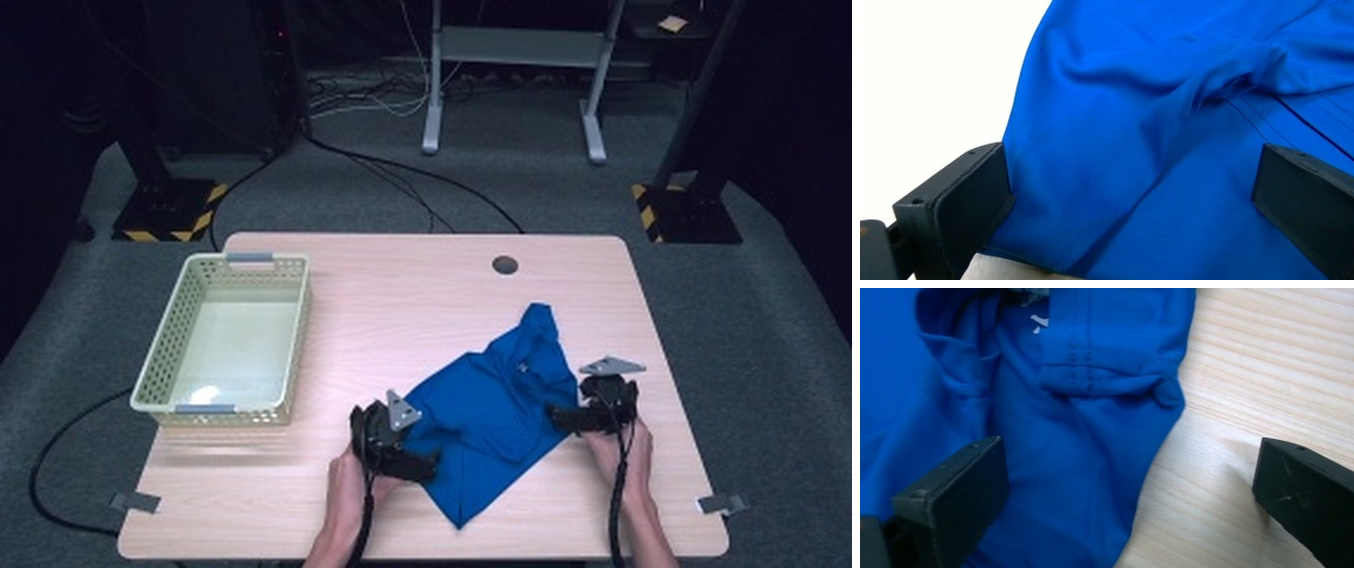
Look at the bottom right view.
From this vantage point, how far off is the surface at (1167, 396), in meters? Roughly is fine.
0.10
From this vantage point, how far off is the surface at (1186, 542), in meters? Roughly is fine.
0.09
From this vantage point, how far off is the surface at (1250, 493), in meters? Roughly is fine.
0.10
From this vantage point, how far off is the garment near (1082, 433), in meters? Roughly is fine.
0.10
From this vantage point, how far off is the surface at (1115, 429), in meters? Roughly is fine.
0.09
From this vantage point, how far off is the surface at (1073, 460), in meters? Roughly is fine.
0.09
